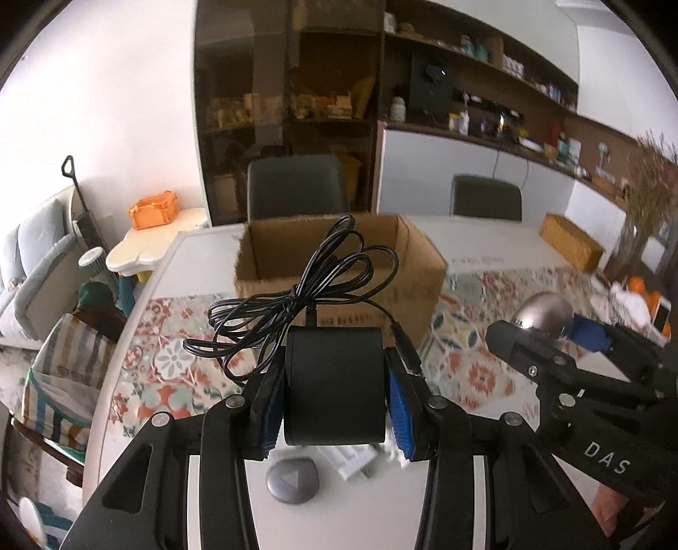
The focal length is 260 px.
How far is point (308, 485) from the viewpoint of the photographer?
8.07 inches

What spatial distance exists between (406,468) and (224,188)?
137.6 centimetres

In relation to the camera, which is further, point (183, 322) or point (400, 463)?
point (183, 322)

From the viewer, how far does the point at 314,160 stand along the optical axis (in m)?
0.929

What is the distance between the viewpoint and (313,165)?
0.932 metres

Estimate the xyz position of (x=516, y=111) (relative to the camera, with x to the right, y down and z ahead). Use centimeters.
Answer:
(131.4, -129.1, 121.9)

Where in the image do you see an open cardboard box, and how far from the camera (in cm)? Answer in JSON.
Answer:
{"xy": [281, 252], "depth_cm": 38.2}

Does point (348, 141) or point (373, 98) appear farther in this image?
point (348, 141)

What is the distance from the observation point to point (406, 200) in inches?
47.05

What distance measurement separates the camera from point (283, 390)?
10.0 cm

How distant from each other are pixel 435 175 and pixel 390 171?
0.775ft

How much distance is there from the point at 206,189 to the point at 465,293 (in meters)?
1.216

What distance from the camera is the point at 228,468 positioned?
5.0cm

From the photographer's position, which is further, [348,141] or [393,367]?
[348,141]

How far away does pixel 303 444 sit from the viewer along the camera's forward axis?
9.7 centimetres

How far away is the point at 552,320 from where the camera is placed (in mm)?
103

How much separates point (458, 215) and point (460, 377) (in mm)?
635

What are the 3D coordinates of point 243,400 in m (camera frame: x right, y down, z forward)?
(-0.031, 0.038, 0.077)
